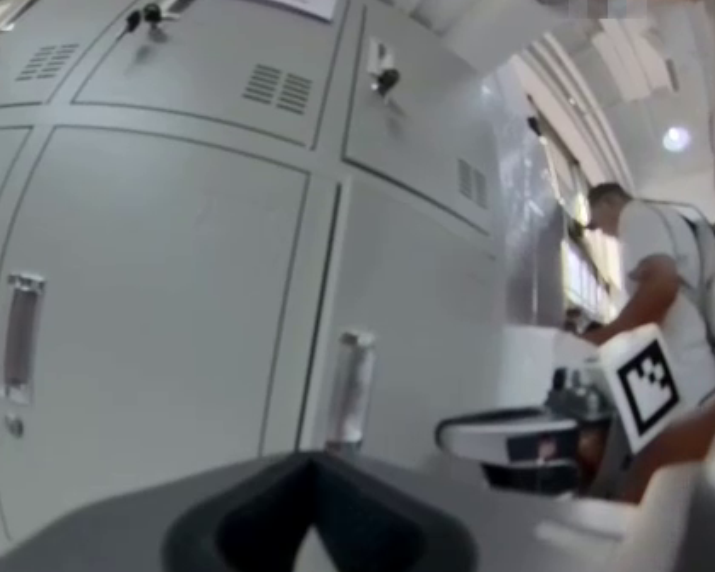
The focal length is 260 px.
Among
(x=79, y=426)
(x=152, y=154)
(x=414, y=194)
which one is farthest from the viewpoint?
(x=414, y=194)

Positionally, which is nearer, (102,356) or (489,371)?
(102,356)

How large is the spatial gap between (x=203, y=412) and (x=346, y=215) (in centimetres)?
22.4

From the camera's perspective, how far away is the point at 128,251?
6.07 inches

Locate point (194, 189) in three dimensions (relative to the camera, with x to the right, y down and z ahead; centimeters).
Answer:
(-13.4, -8.7, 18.8)

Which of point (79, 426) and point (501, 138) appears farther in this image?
point (501, 138)

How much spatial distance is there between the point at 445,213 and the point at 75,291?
1.301 ft

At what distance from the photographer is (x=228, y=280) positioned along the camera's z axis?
19.2cm

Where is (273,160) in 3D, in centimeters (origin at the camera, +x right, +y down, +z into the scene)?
(-7.6, -12.2, 22.8)

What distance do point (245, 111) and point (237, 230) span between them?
13.3 cm

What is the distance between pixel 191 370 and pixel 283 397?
0.080 meters

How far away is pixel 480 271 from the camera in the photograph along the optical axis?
0.357 metres

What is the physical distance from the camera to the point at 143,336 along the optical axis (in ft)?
0.495

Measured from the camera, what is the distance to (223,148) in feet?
0.676

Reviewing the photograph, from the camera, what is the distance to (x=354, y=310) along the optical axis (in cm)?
24.6

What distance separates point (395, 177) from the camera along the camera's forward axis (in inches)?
11.76

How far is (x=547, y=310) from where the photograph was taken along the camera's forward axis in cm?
49.6

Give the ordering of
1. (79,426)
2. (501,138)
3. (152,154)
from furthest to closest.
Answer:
(501,138) > (152,154) > (79,426)

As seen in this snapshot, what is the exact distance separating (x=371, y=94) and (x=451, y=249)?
22.7cm

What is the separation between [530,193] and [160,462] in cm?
82.2

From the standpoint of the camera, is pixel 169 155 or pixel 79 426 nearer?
pixel 79 426

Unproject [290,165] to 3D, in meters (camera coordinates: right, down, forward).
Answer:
(-0.061, -0.118, 0.236)

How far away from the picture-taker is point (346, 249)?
251mm
